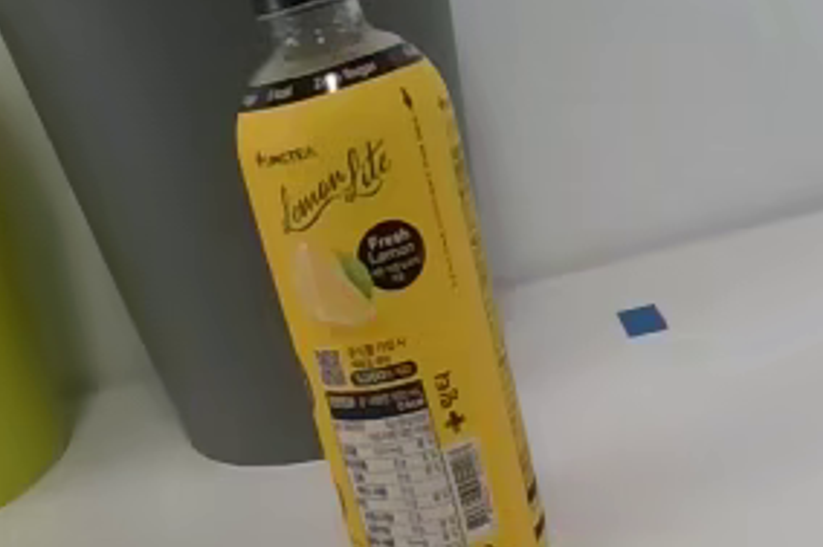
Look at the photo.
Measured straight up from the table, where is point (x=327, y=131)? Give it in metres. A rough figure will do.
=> 0.15 metres.
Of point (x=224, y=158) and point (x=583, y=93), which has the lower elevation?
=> Point (x=583, y=93).
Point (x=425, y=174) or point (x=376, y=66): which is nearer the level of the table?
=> Point (x=425, y=174).
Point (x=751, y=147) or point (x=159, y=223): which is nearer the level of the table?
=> Point (x=751, y=147).
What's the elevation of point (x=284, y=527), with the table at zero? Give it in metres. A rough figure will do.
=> 0.00 metres.
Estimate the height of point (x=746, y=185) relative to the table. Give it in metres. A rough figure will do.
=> 0.02 metres.
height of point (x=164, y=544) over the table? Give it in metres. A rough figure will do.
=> 0.00 metres.
